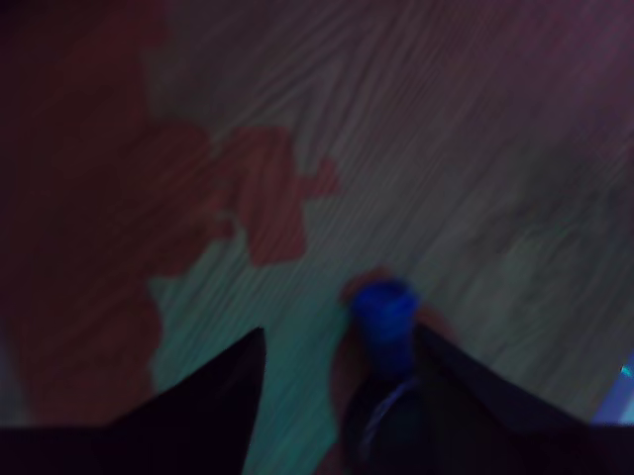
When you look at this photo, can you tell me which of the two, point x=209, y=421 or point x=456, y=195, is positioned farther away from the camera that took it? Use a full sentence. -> In terms of distance to the camera, between point x=209, y=421 and point x=456, y=195 the larger belongs to point x=456, y=195.
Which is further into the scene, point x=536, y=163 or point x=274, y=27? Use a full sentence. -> Seen from the camera, of point x=536, y=163 and point x=274, y=27 the further one is point x=536, y=163.
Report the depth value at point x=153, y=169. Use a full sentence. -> Point x=153, y=169 has a depth from the camera of 22.1 centimeters.
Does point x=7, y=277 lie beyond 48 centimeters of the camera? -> No.
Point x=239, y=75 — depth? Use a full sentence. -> The distance from the camera to point x=239, y=75 is 23.3 centimeters.
